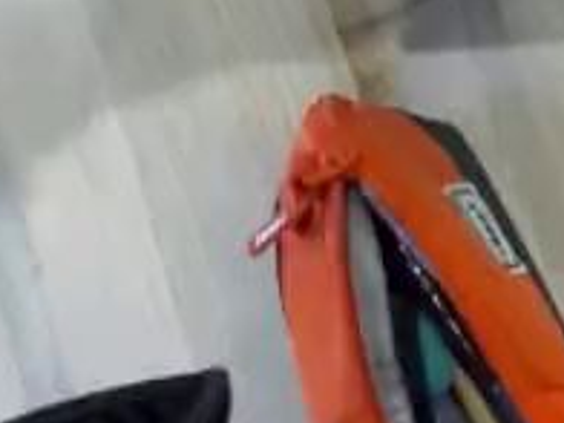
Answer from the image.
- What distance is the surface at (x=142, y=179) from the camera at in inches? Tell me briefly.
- Looks like 16.7 inches.
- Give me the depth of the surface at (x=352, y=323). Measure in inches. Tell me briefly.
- 12.1 inches.
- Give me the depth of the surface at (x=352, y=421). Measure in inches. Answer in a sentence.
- The camera is 12.1 inches from the surface at (x=352, y=421).
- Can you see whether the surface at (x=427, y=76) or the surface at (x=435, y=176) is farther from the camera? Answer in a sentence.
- The surface at (x=427, y=76) is the farther one.
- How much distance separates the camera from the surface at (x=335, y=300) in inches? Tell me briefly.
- Depth: 12.3 inches.
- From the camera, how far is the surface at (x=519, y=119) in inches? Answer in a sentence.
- It's about 15.6 inches away.
